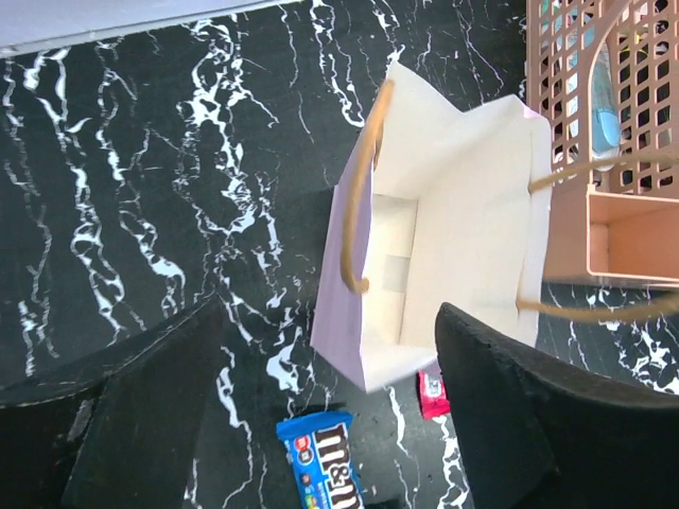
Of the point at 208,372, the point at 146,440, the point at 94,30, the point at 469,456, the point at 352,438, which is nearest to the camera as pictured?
the point at 146,440

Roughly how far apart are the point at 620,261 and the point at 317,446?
12.60 inches

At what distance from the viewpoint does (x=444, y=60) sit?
1.361 ft

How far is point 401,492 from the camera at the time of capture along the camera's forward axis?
0.366m

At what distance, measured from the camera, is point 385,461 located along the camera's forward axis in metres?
0.368

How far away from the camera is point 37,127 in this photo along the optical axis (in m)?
0.382

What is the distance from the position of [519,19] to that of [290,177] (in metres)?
0.290

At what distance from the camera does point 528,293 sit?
0.664 ft

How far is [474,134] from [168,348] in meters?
0.209

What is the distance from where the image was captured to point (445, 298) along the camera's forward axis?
0.947 feet

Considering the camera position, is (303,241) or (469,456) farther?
(303,241)

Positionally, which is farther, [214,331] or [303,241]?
[303,241]

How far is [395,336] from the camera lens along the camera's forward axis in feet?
1.243

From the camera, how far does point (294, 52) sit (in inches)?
16.00

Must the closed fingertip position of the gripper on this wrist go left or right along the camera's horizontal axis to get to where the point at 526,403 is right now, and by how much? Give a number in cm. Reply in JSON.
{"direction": "right", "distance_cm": 3.9}

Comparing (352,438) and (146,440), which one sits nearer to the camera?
(146,440)

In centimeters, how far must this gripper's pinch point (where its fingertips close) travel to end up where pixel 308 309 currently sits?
23.3

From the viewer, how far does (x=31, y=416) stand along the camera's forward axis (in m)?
0.055

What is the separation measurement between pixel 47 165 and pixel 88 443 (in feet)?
1.306

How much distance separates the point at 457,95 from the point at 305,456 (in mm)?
361

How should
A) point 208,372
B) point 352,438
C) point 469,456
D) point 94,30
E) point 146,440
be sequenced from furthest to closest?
point 94,30 → point 352,438 → point 208,372 → point 469,456 → point 146,440

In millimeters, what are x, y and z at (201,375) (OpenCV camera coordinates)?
(-40, 36, 126)

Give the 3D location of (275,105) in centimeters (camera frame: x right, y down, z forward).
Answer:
(-5.4, -14.6, 39.9)

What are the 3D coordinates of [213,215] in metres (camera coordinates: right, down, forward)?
(-0.108, -0.038, 0.383)

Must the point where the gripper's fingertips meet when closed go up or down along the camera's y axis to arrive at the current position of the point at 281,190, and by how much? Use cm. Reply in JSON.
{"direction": "up", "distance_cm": 8.2}

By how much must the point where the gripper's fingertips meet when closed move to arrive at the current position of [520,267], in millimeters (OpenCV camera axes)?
(96, -14, 57)

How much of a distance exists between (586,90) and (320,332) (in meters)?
0.284
